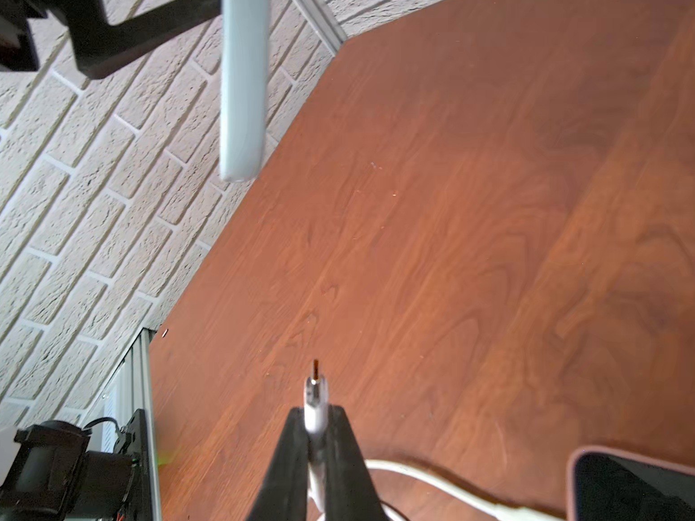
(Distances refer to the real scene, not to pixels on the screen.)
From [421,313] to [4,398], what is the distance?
774mm

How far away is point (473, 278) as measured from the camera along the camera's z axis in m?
0.230

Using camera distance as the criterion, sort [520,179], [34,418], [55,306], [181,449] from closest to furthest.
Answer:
[520,179], [181,449], [55,306], [34,418]

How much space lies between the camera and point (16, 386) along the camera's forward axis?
20.14 inches

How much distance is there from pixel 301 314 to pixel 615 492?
0.824ft

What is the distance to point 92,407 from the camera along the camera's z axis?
595 millimetres

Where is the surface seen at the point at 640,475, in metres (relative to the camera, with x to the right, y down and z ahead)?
(0.120, 0.083, 0.140)

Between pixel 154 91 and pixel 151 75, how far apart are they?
0.023m

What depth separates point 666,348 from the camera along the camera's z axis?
0.159 meters

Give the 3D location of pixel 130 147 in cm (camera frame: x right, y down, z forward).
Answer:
(-39.3, -19.1, 50.4)

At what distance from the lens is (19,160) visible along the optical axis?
0.424 metres

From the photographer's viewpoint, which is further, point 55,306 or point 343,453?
point 55,306

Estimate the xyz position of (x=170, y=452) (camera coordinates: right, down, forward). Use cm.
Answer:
(-22.4, 22.5, 36.3)

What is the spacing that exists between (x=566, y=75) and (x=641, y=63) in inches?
1.72

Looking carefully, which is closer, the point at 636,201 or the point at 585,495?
the point at 585,495

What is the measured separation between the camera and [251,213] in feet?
1.762

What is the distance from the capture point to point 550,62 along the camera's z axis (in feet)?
0.906

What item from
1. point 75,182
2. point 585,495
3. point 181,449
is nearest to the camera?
point 585,495

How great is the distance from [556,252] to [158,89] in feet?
2.049

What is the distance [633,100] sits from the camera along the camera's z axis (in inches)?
8.70

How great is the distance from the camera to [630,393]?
159mm

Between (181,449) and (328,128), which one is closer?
(181,449)

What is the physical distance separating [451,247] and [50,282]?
668 mm
